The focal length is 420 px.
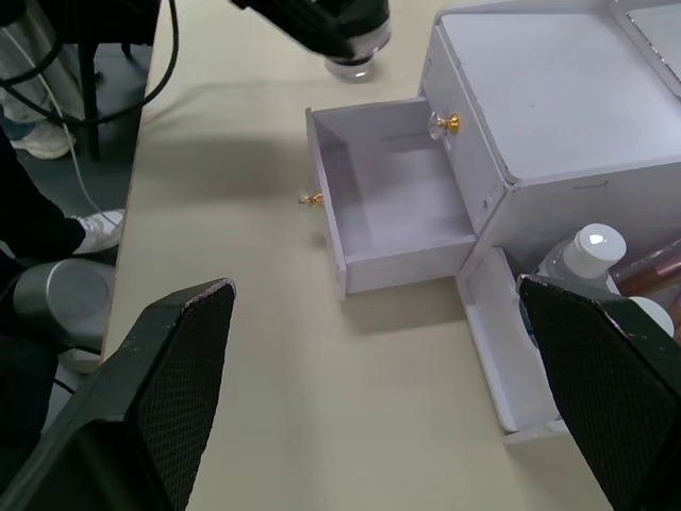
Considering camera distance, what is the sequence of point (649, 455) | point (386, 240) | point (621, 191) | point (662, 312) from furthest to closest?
point (386, 240)
point (621, 191)
point (662, 312)
point (649, 455)

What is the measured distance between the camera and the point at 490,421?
0.278 m

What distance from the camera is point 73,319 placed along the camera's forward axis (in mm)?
429

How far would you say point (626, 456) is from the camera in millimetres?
67

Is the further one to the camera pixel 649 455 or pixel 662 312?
pixel 662 312

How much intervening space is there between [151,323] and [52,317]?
42.6cm

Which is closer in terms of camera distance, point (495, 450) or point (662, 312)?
point (662, 312)

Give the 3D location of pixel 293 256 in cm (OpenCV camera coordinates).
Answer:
(-3.8, 0.3, 33.3)

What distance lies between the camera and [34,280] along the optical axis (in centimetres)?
41.3

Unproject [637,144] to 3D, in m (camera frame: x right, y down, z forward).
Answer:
(0.169, -0.061, 0.234)

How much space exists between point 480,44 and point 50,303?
44.7 cm

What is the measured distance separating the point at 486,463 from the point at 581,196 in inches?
6.90

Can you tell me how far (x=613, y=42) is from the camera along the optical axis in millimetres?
288

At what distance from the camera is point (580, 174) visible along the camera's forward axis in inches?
8.62

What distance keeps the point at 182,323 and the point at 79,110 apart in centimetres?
143.5

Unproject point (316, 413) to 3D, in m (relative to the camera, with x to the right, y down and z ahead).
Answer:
(-0.016, 0.107, 0.275)

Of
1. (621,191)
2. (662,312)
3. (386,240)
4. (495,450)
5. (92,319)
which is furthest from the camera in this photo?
(92,319)

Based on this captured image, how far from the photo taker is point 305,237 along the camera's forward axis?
0.342 meters

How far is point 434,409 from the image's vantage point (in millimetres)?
280

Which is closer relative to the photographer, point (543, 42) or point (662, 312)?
point (662, 312)

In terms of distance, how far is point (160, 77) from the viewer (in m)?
0.433

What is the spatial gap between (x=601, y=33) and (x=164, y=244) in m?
0.363

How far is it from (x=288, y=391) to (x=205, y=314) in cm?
21.5
